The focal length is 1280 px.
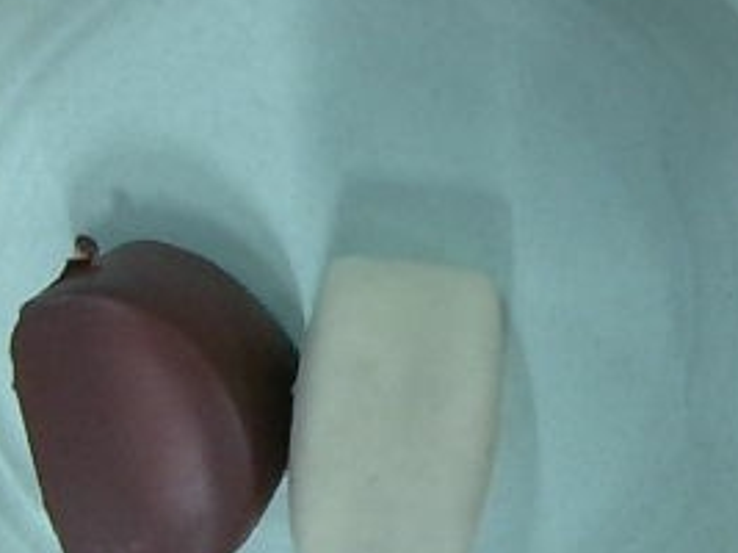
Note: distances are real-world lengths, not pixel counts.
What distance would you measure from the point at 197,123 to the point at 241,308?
0.119ft

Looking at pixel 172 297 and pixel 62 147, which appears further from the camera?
pixel 62 147

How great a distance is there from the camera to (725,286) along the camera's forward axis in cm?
24.9

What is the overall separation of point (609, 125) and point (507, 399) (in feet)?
0.201

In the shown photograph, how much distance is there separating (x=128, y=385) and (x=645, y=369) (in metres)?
0.102

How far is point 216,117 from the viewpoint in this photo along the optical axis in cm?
24.9

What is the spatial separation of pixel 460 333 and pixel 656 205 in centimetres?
5.0

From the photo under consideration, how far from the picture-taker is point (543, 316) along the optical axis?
25.7 centimetres

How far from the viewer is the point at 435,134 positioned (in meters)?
0.247

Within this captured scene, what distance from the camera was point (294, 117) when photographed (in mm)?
248

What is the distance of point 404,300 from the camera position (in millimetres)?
231

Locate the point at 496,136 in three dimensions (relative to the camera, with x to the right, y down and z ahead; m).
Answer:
(0.024, -0.027, 0.246)

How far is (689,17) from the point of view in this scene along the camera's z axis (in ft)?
0.731

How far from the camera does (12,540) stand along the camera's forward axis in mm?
274

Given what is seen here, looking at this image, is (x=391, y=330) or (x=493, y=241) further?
(x=493, y=241)

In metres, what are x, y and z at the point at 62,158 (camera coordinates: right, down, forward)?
(-0.057, -0.022, 0.253)

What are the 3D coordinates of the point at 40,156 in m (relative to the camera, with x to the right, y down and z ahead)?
(-0.061, -0.023, 0.253)

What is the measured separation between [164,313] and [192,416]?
0.018 meters

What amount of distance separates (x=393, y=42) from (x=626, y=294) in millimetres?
68

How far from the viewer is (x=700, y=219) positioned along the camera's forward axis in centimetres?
24.6
